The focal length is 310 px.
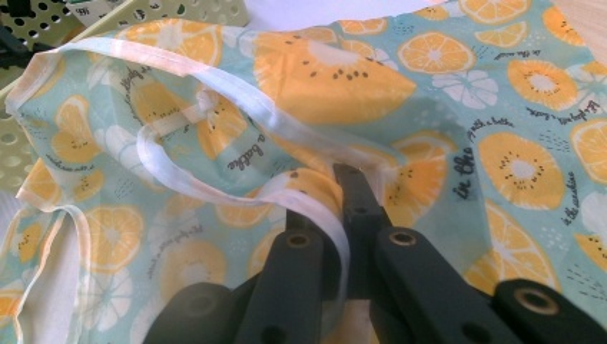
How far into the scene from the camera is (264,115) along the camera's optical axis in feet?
0.40

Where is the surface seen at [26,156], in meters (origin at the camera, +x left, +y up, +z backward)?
(0.220, 0.012, -0.246)

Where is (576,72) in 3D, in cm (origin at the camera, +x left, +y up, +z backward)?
(-18.0, 6.5, -20.4)

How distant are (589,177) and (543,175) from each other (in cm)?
2.2

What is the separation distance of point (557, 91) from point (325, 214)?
206 mm

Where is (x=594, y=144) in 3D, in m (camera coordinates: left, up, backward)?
(-0.173, 0.016, -0.184)

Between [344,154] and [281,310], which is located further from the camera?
[344,154]

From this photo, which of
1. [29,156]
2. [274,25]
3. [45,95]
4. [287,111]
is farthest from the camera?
[274,25]

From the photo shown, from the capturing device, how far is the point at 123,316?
0.656 feet

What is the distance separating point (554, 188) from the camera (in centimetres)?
17.9

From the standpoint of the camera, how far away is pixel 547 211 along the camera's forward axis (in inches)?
6.86

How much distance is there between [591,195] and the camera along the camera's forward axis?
0.17m

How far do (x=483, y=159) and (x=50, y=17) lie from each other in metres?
0.46

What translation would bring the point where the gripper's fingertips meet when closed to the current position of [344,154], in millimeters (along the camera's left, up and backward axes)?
(-10, 15, -31)

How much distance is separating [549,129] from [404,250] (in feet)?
0.60

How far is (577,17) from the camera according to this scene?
244 mm

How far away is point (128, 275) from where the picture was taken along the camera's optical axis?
0.686ft

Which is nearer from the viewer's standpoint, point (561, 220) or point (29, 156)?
point (561, 220)

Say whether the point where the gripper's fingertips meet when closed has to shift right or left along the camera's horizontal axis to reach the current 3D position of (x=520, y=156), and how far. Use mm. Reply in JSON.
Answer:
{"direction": "right", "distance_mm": 124}

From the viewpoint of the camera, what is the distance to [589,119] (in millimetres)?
189

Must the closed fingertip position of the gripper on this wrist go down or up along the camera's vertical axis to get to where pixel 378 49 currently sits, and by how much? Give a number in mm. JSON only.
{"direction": "up", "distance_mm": 100}

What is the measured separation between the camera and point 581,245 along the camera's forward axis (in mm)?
163

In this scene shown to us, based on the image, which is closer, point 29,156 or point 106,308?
point 106,308

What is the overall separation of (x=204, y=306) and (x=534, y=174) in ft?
0.66

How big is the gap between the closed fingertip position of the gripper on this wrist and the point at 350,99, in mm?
38

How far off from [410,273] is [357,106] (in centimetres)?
7.8

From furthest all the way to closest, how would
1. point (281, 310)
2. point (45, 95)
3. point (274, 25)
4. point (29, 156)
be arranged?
point (274, 25) > point (29, 156) > point (45, 95) > point (281, 310)
